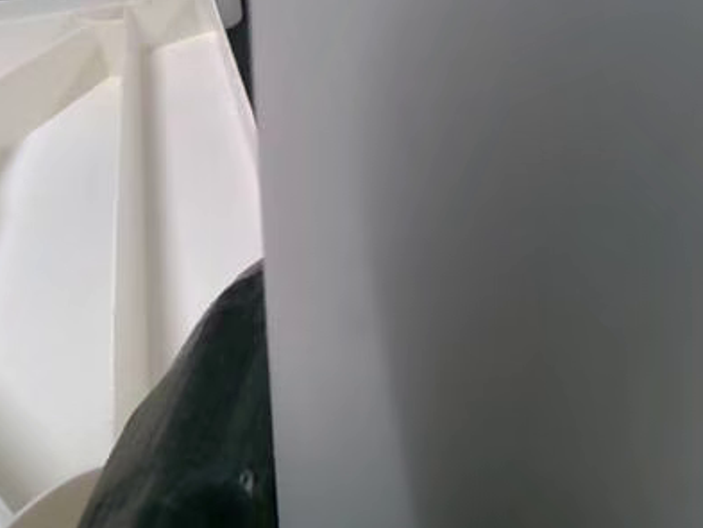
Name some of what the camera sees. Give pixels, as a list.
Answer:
- held leg (576, 219)

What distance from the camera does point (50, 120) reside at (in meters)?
0.465

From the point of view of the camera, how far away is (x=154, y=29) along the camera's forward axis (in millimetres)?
517

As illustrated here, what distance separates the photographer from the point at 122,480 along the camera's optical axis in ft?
0.202

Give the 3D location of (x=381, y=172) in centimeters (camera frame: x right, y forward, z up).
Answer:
(0.2, 5.3, 0.7)

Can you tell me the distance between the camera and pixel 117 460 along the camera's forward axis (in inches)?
2.49

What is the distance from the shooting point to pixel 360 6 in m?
0.048

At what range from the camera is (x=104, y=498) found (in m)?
0.062

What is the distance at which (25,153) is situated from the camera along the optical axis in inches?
17.01

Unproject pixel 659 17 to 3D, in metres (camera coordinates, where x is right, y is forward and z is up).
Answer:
(0.020, 0.045, 0.016)

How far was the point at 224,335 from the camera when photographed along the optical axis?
69 millimetres

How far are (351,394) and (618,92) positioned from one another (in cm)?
3.0
